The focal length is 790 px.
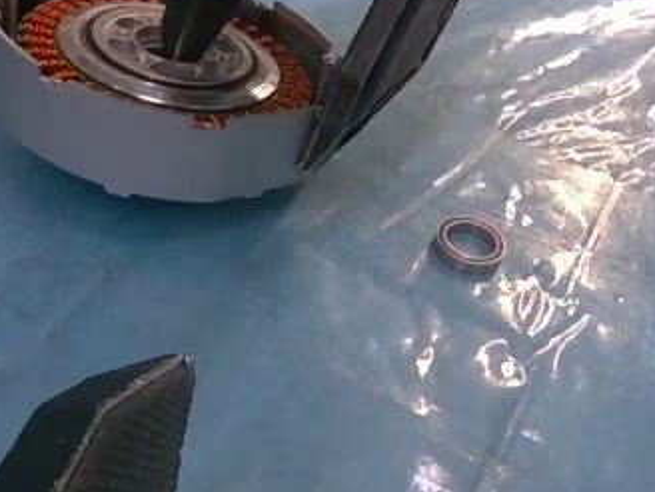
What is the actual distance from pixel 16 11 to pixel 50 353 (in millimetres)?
102

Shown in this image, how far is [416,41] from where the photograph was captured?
0.19 m

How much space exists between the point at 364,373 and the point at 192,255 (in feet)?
0.17

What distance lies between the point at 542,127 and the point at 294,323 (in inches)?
5.25

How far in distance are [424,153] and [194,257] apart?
0.279 feet

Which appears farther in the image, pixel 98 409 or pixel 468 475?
pixel 468 475

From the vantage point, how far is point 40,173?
211 mm

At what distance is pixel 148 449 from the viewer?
86 mm

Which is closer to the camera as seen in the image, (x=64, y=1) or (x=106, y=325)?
(x=106, y=325)

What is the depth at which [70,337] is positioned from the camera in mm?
169

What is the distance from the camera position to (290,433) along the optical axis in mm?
157

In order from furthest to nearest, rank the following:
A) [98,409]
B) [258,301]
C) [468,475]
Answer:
[258,301] > [468,475] > [98,409]

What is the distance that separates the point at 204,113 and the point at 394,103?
0.282 ft

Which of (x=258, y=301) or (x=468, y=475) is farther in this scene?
(x=258, y=301)

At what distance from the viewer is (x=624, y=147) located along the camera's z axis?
268mm

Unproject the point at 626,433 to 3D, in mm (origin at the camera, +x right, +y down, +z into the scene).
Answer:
(67, 42, 171)

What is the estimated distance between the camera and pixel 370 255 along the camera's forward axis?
20.3 centimetres

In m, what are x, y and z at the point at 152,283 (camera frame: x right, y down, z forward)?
(-0.041, 0.009, 0.185)

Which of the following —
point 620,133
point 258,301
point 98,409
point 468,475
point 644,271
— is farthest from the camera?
point 620,133

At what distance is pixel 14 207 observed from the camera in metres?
0.20

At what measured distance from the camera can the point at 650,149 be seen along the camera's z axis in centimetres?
27.1

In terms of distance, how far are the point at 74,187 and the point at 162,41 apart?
45 millimetres

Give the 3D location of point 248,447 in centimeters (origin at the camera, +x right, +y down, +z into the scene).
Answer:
(-1.6, 4.0, 15.3)
